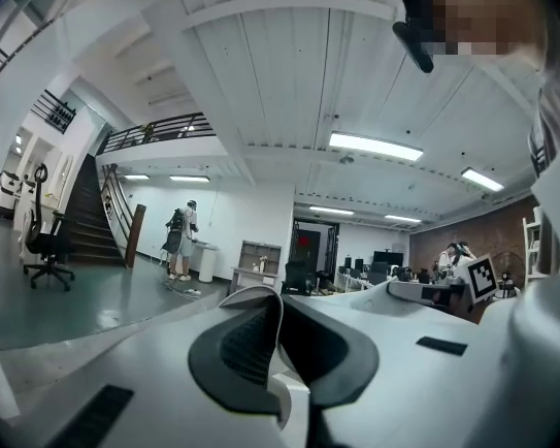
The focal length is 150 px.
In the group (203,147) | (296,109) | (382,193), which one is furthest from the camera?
(382,193)

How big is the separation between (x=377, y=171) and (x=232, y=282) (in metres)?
3.65

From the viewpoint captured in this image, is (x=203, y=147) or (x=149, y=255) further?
(x=149, y=255)

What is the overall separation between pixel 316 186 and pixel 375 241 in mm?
3213

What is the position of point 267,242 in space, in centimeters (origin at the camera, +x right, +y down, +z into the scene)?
(-27.9, 40.9, 348.9)

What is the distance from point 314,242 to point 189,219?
16.769 feet

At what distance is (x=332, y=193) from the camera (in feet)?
13.29

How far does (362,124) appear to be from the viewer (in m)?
1.72

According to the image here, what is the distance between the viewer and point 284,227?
3556 mm

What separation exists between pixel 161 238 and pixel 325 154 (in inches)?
176.82

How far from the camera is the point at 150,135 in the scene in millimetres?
3158

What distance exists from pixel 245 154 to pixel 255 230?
1.71 meters

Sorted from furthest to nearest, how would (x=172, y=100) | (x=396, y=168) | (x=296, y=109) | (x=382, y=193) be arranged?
1. (x=172, y=100)
2. (x=382, y=193)
3. (x=396, y=168)
4. (x=296, y=109)

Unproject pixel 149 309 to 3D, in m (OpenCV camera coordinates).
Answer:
(-1.403, 0.933, 1.256)

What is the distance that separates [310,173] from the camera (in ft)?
10.62

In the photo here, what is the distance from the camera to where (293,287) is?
10.324ft

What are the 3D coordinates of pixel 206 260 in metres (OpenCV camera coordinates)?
(-1.525, 0.773, 3.031)

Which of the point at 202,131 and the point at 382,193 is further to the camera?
the point at 382,193

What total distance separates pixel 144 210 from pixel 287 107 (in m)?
3.23

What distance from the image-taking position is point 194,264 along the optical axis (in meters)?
3.46

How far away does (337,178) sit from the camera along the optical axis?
3223 mm

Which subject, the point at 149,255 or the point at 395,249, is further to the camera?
the point at 395,249

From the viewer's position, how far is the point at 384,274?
2.52 meters
